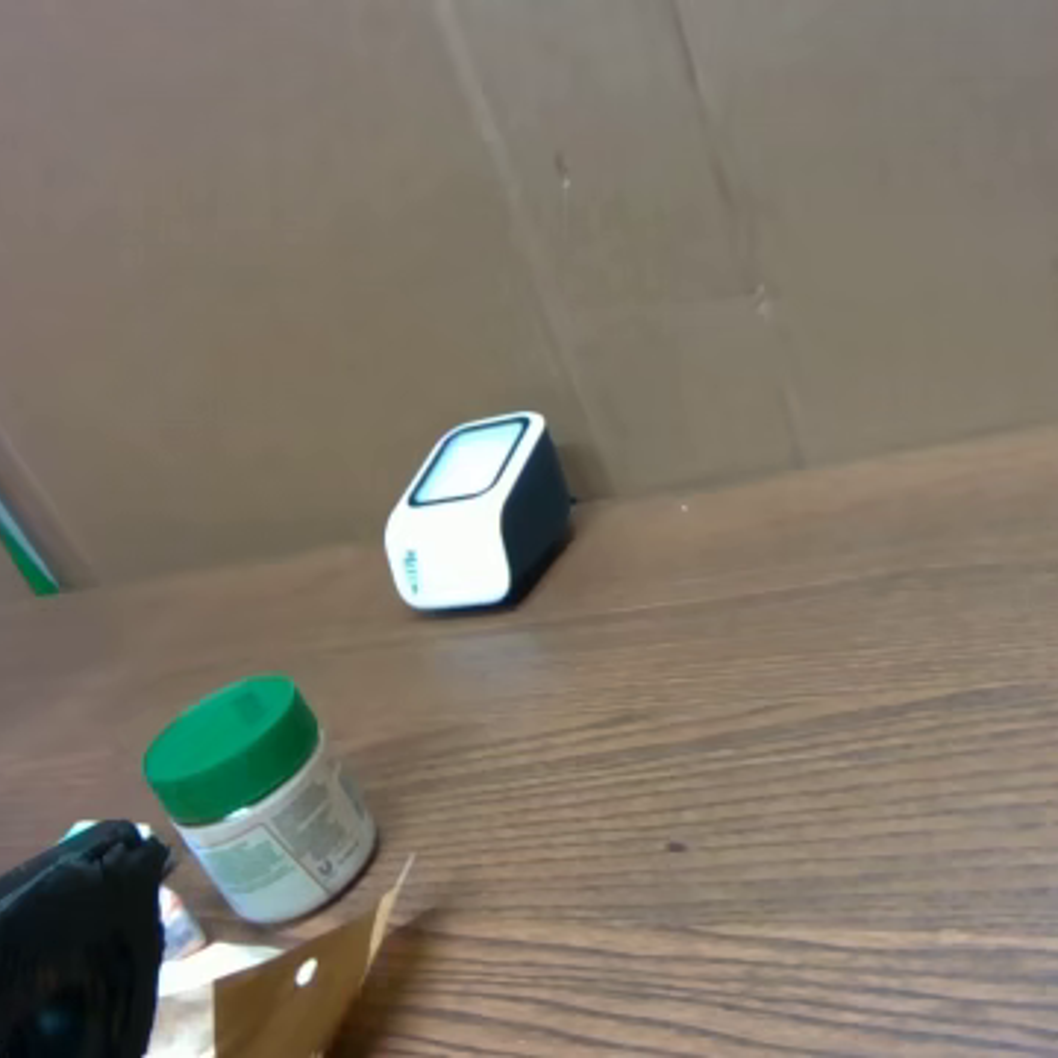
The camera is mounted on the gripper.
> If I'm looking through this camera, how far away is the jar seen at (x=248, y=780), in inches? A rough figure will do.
Somewhere near 14 inches.
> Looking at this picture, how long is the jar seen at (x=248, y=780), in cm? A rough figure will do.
About 10 centimetres.
